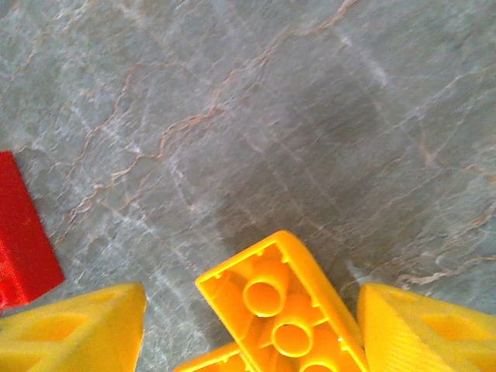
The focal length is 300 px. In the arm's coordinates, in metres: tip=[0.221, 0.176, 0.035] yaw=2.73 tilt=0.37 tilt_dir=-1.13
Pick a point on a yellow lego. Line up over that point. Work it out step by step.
Yellow lego: at (271, 297)
Going straight down, the gripper lands at: (253, 294)
Error right in the image ≈ 0.006 m
Error up in the image ≈ -0.001 m
Image right, in the arm's axes = (cos(yaw), sin(yaw)) = (cos(2.73), sin(2.73)) = (-0.916, 0.400)
Image up, in the arm's axes = (-sin(yaw), cos(yaw)) = (-0.400, -0.916)
Move = error right · image right + error up · image up = 0.006 · (-0.916, 0.400) + (-0.001) · (-0.400, -0.916) = (-0.005, 0.003) m
Target = tip + move = (0.221, 0.176) + (-0.005, 0.003) = (0.216, 0.179) m
Length of the move = √((-0.005)² + 0.003²) = 0.006 m
Already lined up (within 0.02 m)? 0.006 < 0.02, so yes
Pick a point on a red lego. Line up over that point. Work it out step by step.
Red lego: at (19, 233)
Going straight down, the gripper lands at: (253, 294)
Error right in the image ≈ -0.103 m
Error up in the image ≈ 0.008 m
Image right, in the arm's axes = (cos(yaw), sin(yaw)) = (cos(2.73), sin(2.73)) = (-0.916, 0.400)
Image up, in the arm's axes = (-sin(yaw), cos(yaw)) = (-0.400, -0.916)
Move = error right · image right + error up · image up = -0.103 · (-0.916, 0.400) + 0.008 · (-0.400, -0.916) = (0.091, -0.049) m
Target = tip + move = (0.221, 0.176) + (0.091, -0.049) = (0.312, 0.127) m
Length of the move = √(0.091² + (-0.049)²) = 0.103 m
Already lined up (within 0.02 m)? 0.103 ≥ 0.02, so no
